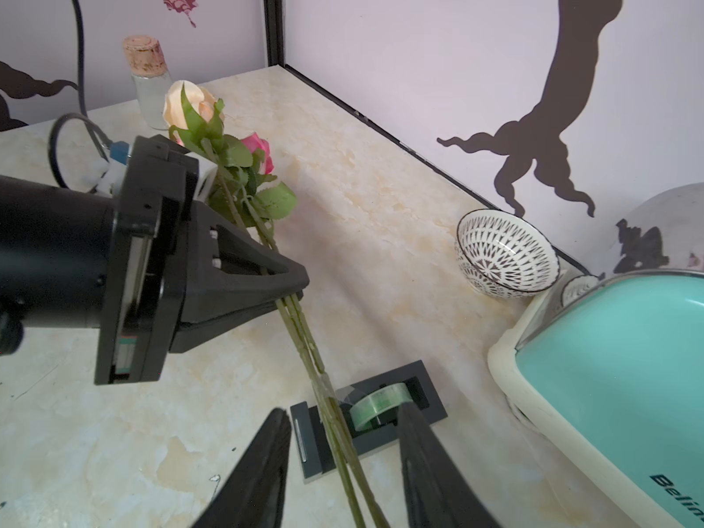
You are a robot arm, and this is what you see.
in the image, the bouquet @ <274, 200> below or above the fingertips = above
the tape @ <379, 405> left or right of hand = right
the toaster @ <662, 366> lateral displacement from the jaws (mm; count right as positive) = 200
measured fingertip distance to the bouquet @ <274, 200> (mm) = 184
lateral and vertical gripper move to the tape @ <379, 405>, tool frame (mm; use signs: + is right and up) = 25, -99
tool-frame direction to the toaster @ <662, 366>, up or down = down
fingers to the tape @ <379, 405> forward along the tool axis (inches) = 3
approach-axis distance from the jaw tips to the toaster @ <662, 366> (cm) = 8
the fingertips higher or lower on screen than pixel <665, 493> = higher
